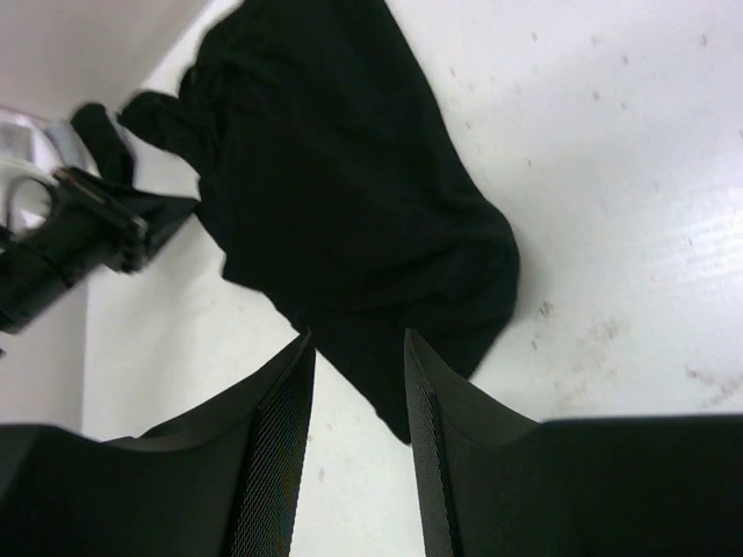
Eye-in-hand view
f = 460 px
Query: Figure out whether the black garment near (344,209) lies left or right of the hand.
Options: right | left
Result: left
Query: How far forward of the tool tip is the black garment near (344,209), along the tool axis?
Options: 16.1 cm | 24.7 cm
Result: 16.1 cm
